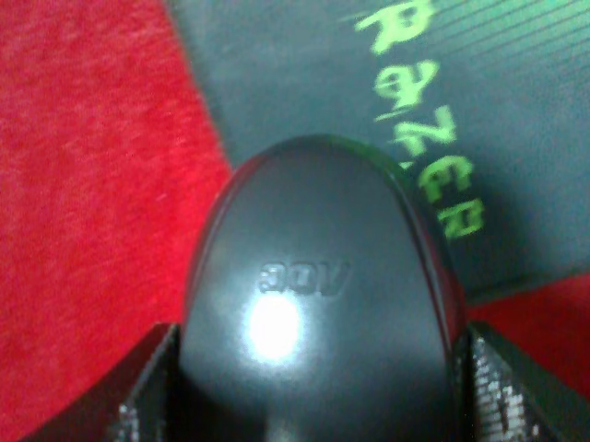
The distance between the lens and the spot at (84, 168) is 184mm.
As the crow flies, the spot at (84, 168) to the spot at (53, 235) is 28mm.
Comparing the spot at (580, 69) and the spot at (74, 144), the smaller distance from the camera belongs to the spot at (580, 69).
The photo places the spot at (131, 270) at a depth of 193mm.
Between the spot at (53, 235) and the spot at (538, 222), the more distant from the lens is the spot at (53, 235).
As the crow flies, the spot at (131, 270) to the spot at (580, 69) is 152mm.
